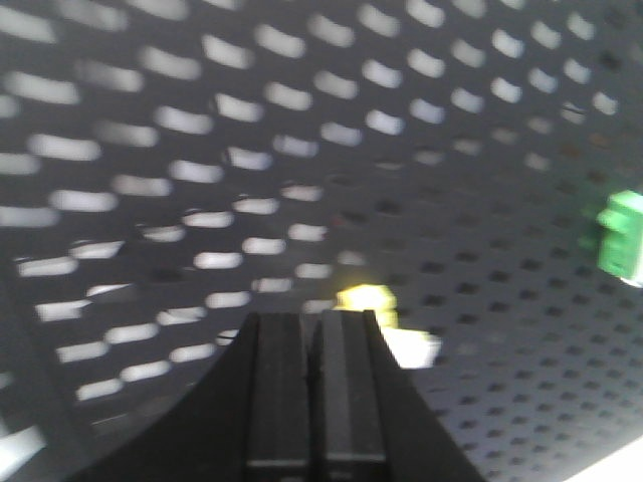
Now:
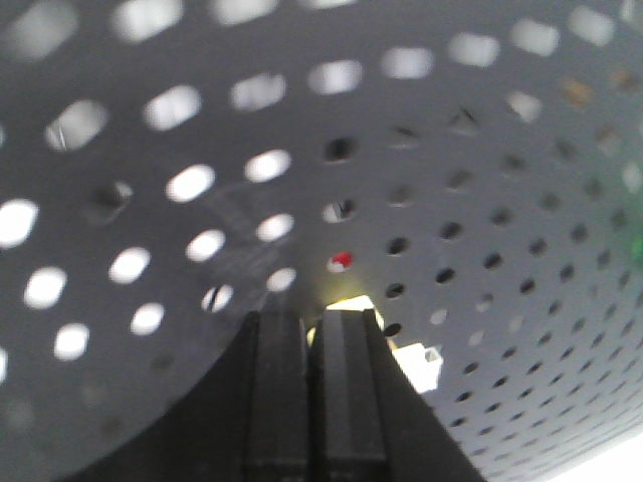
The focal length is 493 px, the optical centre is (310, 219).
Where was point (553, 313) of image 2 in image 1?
[528, 295]
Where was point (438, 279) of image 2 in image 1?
[419, 272]
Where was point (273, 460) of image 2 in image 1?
on the gripper
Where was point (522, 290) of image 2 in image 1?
[493, 276]
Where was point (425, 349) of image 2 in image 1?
[425, 334]
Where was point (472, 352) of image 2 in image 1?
[468, 335]
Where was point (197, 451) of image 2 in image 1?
on the gripper
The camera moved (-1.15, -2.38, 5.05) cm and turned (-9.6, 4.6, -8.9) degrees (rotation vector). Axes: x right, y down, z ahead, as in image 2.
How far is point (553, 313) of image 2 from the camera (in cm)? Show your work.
Same point in image 1: (528, 295)
Lens distortion: small
With the camera's turn undone = (528, 295) rotated by (9.6, -4.6, 8.9) degrees = (472, 239)
Disparity in x = 472 - 553 = -81 px
Pixels from centre = 472 - 310 = 162 px
Depth = (focal length · move right - pixels from centre · move ahead) / disparity = (493 · (-1.15) - 162 · 5.05) / (-81) = (-566.95 - 818.1) / (-81) = -1385.05 / (-81) = 17.1 cm
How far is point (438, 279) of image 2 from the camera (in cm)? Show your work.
Same point in image 1: (419, 272)
Lens distortion: small
With the camera's turn undone = (419, 272) rotated by (9.6, -4.6, 8.9) degrees = (375, 202)
Disparity in y = 202 - 279 = -77 px
Pixels from centre = 202 - 219 = -17 px
Depth = (focal length · move down - pixels from centre · move ahead) / disparity = (493 · (-2.38) - (-17) · 5.05) / (-77) = (-1173.34 - (-85.85)) / (-77) = -1087.49 / (-77) = 14.1 cm
